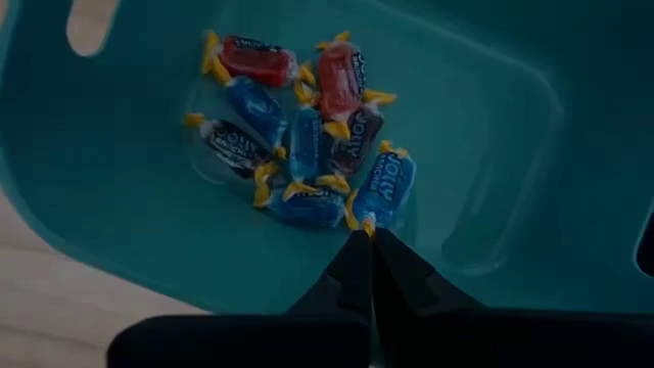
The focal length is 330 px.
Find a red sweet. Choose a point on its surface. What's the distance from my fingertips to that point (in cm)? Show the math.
Where the fingertips would meet: at (362, 242), depth ≈ 10.9 cm
Red sweet: at (255, 59), depth ≈ 14.4 cm
Ahead = object depth - fingertip depth = 14.4 - 10.9 = 3.5 cm
Right of the fingertips ≈ -4.3 cm
Down from the fingertips ≈ -7.3 cm
Distance = √(ahead² + right² + down²) = √(3.5² + (-4.3)² + (-7.3)²) = 9.2 cm
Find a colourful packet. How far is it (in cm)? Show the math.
Location: (252, 102)
Edges: (205, 51), (282, 134)
Size in the image = √((282 - 205)² + (134 - 51)²) = 113 px
Real size ≈ 5.0 cm
Depth = focal length × real size / size in the image = 330 × 5.0 / 113 = 14.6 cm
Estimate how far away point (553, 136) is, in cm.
16.6
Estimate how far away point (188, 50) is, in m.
0.140
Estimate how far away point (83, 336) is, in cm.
15.6
